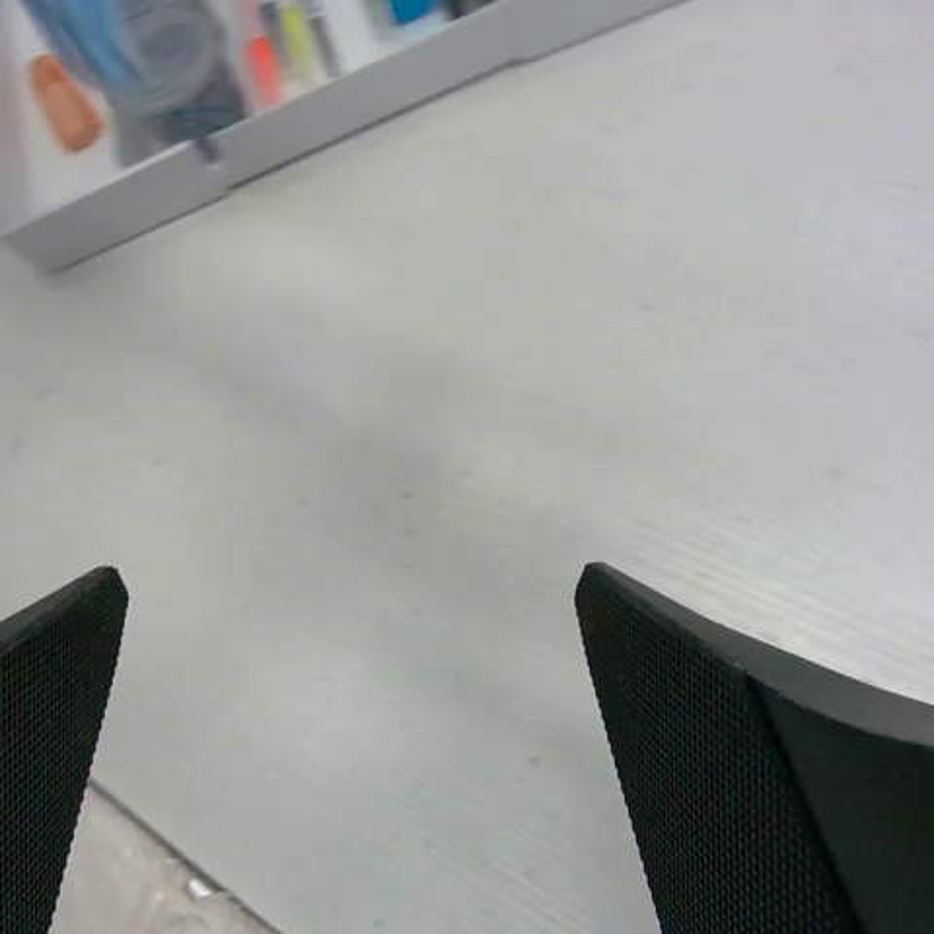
For the next grasp on the orange-capped highlighter, shift left or shift right?

Relative to my fingers, the orange-capped highlighter is on my left.

After going 20 cm forward, am I still short of the orange-capped highlighter?

Yes.

